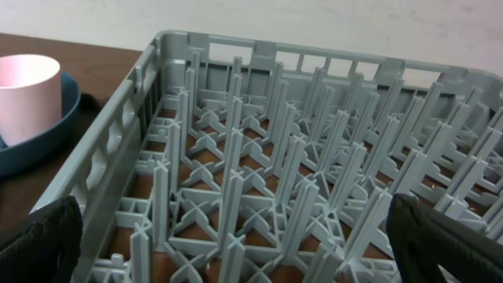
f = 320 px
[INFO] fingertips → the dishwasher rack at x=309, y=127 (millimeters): 360
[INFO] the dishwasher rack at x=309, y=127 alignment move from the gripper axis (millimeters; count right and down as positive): 111, 137
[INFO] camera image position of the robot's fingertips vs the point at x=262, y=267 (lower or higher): higher
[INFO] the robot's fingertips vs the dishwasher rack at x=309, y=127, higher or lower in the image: lower
